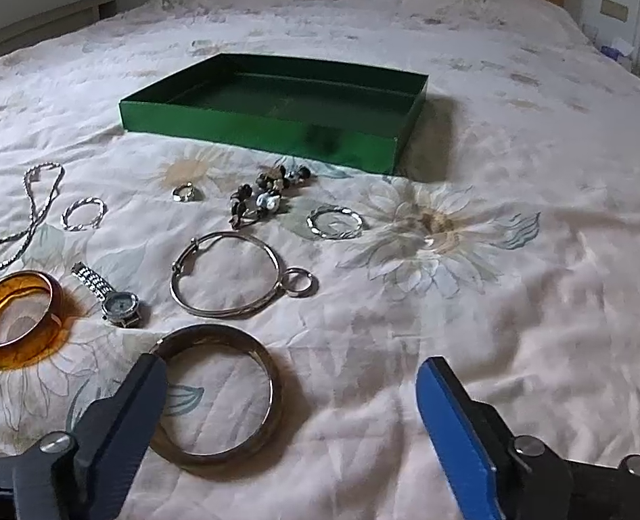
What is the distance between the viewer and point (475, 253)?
0.269m

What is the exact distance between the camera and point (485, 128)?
41.9cm

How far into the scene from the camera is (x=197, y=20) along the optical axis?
1.041 m

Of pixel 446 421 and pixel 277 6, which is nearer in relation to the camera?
pixel 446 421

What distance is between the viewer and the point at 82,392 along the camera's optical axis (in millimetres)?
183

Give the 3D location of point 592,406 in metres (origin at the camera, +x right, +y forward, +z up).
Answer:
(0.148, 0.181, -0.079)

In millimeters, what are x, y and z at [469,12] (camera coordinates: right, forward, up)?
(523, 1178, 834)

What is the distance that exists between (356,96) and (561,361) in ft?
1.299

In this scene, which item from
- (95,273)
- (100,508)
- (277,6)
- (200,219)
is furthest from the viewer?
(277,6)

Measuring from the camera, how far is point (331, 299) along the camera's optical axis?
239mm

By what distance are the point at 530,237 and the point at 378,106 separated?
0.854 feet

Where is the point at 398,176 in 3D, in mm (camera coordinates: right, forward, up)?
(66, 342, 69)

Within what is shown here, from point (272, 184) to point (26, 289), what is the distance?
20.2cm

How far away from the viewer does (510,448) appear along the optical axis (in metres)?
0.073

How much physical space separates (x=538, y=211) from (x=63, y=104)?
627 millimetres

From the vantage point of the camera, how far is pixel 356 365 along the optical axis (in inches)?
8.11

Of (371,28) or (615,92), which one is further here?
(371,28)

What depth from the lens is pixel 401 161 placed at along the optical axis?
0.362 m

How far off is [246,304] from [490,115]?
0.379m

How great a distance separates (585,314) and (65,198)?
41.4 cm

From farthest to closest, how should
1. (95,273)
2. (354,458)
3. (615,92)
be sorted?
(615,92) > (95,273) > (354,458)

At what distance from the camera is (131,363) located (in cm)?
20.0

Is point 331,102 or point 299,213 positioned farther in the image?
point 331,102
